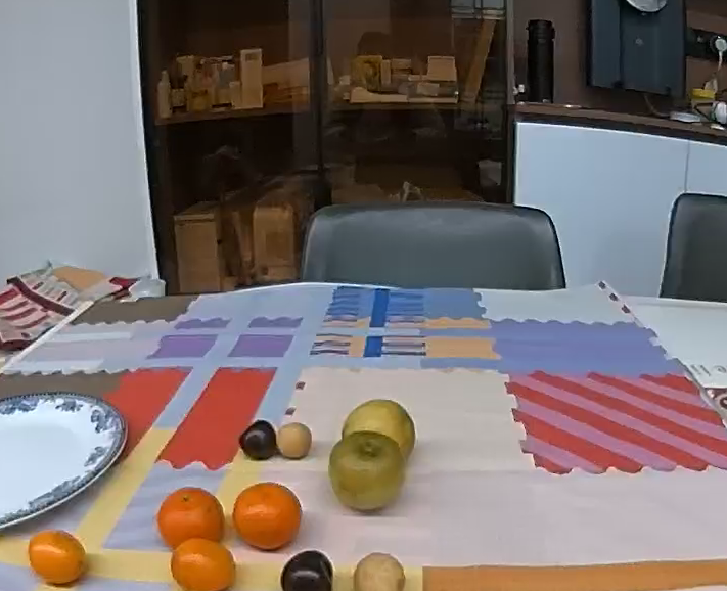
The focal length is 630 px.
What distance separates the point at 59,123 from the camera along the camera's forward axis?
67.91 inches

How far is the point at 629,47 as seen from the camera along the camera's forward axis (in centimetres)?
150.2

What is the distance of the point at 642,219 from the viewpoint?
1.29 metres

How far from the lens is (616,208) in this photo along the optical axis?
1289mm

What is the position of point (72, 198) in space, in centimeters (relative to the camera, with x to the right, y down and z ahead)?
(-88.7, -32.9, 179.2)

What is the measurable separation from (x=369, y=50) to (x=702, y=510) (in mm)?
1285

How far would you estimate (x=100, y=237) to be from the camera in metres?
1.83

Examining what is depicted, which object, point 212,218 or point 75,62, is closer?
point 212,218

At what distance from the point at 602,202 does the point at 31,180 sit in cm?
162.9

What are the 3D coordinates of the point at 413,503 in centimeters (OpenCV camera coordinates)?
(3.3, 13.3, 39.0)

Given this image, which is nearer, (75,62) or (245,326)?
(245,326)

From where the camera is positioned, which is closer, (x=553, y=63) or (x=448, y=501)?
(x=448, y=501)

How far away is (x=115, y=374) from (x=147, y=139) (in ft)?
3.16

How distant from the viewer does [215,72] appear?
1478 millimetres

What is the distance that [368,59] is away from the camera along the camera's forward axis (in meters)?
1.48

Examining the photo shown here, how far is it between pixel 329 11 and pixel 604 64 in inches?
28.49

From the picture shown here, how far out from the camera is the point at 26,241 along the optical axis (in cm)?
183.4

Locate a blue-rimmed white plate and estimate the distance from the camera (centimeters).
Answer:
(3,464), 43.6 centimeters
